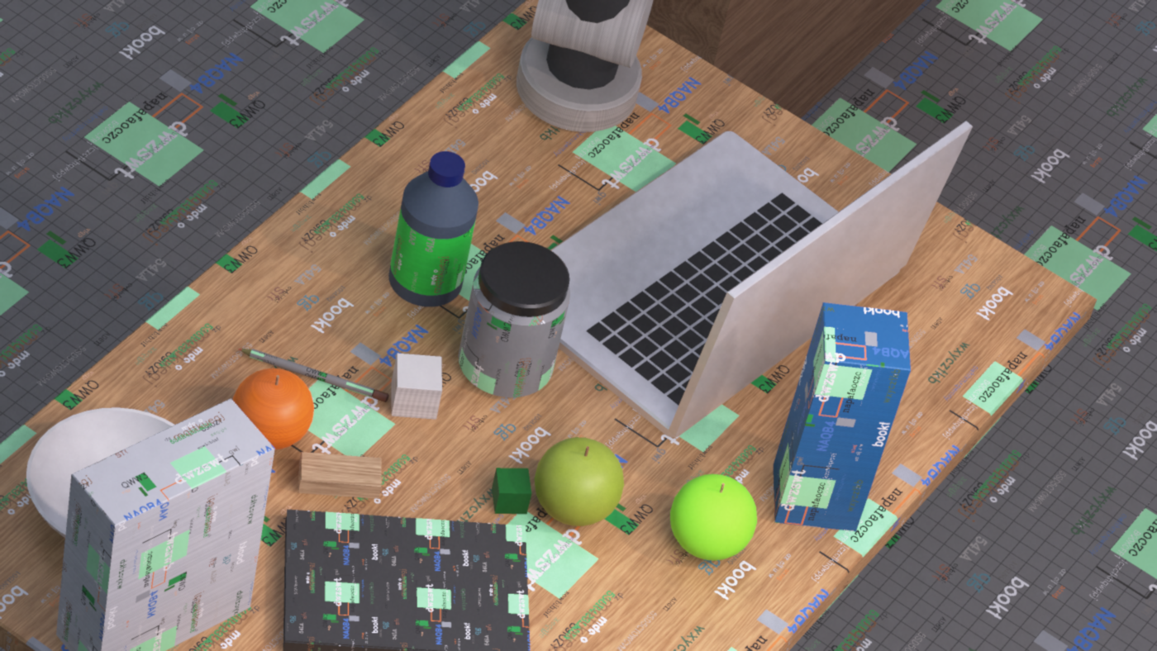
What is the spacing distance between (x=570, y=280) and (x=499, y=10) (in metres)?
1.361

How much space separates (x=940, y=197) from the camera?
14.858 ft

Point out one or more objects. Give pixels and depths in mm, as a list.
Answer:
- pen (316, 374): 3199 mm

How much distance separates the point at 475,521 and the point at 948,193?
1535 mm

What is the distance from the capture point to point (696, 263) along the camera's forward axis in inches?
131.78

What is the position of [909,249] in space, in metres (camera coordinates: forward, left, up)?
(3.367, -0.293, 0.067)

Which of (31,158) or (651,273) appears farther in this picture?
(31,158)

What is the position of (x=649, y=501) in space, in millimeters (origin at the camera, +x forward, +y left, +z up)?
(3173, -60, -147)

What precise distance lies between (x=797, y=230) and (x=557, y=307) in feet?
1.066

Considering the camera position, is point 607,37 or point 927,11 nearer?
point 607,37

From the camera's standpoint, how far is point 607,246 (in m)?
3.345

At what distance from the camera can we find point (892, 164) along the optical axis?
14.939 ft

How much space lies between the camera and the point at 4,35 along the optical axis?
446.2 centimetres

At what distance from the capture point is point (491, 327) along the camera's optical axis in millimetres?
3162

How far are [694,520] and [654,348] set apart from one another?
0.738ft

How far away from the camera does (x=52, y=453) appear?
3074mm

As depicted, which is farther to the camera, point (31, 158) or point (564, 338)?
point (31, 158)

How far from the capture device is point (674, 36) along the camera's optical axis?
419.6cm
